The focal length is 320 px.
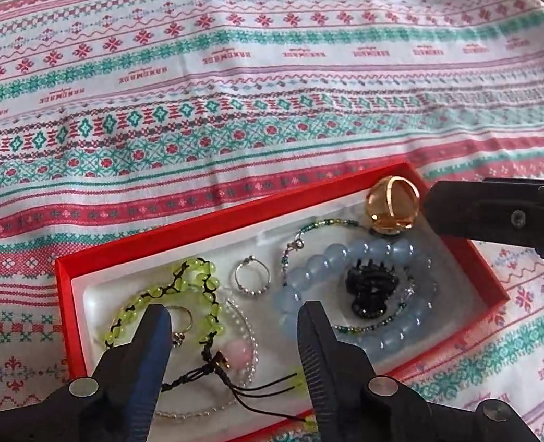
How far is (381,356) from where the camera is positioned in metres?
0.150

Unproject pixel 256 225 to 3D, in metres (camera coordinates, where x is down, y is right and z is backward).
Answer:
(0.002, -0.007, -0.178)

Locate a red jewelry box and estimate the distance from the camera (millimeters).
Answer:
(185, 229), 162 millimeters

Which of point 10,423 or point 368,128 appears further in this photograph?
point 368,128

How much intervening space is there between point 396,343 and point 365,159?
0.140 metres

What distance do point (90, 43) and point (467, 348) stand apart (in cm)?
37.7

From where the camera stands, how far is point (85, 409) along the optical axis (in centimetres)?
6.6

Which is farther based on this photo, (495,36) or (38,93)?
(495,36)

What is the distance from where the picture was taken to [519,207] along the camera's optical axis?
98 millimetres

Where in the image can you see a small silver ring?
(252, 275)

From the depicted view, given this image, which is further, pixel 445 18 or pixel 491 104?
pixel 445 18

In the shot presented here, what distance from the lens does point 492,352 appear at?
0.180 meters

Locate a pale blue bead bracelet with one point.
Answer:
(388, 253)

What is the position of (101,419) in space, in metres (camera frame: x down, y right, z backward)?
(0.043, -0.036, -0.068)

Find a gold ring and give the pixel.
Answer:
[391,203]

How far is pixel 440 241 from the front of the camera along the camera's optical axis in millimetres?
179

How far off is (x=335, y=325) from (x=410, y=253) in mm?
51

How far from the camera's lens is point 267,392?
0.139 metres

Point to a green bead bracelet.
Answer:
(200, 274)

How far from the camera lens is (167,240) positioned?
0.162 m

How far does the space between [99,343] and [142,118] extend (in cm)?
16.1

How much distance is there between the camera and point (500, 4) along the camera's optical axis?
356 millimetres
